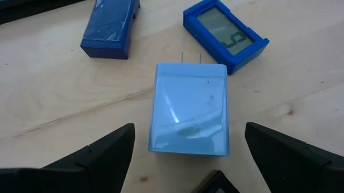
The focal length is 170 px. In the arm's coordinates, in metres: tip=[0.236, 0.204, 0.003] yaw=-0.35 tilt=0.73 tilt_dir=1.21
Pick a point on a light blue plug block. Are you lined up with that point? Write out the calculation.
Light blue plug block: pixel (189, 109)
Spot straight below the gripper: (189, 128)
Gap right in the picture ~ 0.000 m
Gap up in the picture ~ 0.009 m
Picture right, in the arm's axes = (cos(yaw), sin(yaw)) = (cos(-0.35), sin(-0.35)) = (0.939, -0.343)
Picture up, in the arm's axes = (-sin(yaw), cos(yaw)) = (0.343, 0.939)
Move = gap right * picture right + gap up * picture up = 0.000 * (0.939, -0.343) + 0.009 * (0.343, 0.939) = (0.003, 0.008) m
Target = tip + move = (0.236, 0.204) + (0.003, 0.008) = (0.239, 0.212) m
Length of the move = sqrt(0.003**2 + 0.008**2) = 0.009 m
Lined up (within 0.02 m)? 0.009 < 0.02, so yes
